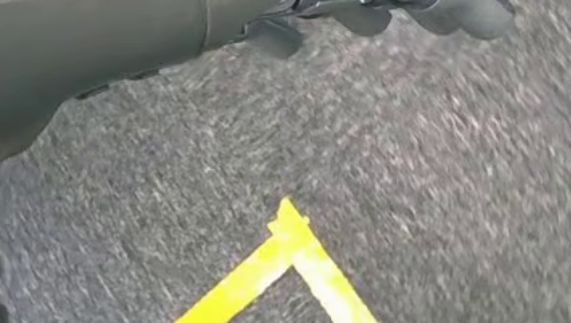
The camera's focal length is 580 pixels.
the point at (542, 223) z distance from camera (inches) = 17.5
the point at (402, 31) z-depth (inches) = 19.8
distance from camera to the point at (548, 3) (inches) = 18.0
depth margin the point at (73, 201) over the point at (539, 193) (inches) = 7.3
